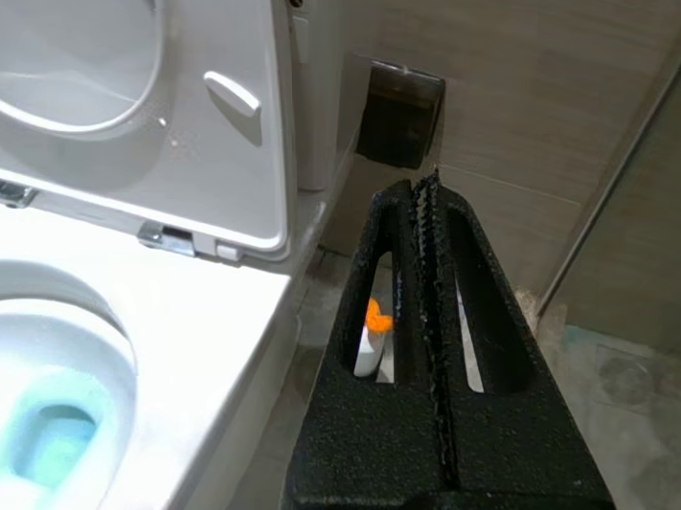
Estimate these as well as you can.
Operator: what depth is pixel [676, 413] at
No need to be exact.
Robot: 0.93 m.
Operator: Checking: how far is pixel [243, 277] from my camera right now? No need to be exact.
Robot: 0.55 m.
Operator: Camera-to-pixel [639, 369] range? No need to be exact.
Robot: 0.98 m.
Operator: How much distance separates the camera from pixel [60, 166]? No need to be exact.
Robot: 0.52 m.
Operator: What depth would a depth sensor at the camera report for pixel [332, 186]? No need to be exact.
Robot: 0.60 m.
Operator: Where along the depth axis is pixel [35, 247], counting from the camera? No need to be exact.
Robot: 0.55 m.
